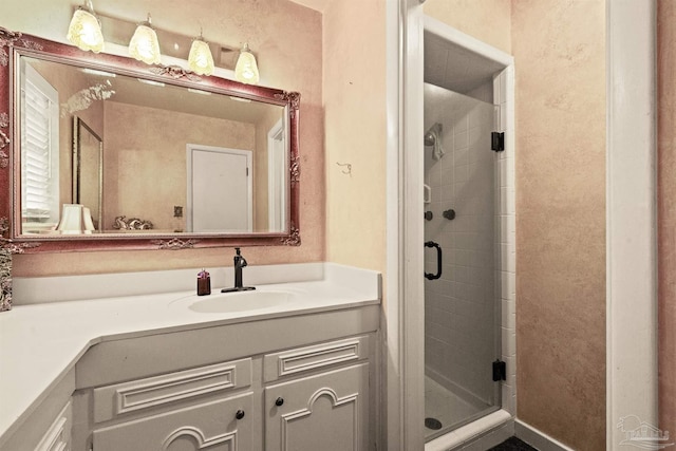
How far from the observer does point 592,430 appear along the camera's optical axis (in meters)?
1.45

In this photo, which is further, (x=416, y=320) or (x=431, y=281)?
(x=431, y=281)

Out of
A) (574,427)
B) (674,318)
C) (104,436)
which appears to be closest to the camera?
(674,318)

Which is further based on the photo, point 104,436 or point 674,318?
point 104,436

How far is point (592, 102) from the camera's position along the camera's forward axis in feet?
4.77

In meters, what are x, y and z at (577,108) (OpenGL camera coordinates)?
(1.15, 0.56, -1.51)

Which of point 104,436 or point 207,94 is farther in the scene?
point 207,94

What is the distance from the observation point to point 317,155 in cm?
186

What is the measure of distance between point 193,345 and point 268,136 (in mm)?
1129

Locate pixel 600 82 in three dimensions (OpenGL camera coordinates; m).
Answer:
(1.18, 0.64, -1.42)

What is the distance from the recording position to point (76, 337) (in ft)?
2.87

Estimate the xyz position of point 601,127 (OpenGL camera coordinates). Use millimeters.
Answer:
(1188, 443, -1423)

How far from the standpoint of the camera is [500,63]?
1.76 metres

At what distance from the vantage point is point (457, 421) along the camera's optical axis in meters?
1.72

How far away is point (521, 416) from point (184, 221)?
81.9 inches

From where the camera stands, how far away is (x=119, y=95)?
55.1 inches

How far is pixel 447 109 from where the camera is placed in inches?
79.9

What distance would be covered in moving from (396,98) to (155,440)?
4.68 feet

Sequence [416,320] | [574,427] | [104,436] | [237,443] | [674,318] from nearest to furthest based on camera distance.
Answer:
1. [674,318]
2. [104,436]
3. [237,443]
4. [416,320]
5. [574,427]

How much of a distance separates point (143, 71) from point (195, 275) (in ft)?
3.17

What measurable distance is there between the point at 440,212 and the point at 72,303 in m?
1.99

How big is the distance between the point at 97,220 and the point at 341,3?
1.60m

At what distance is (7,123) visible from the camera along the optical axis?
3.93 feet
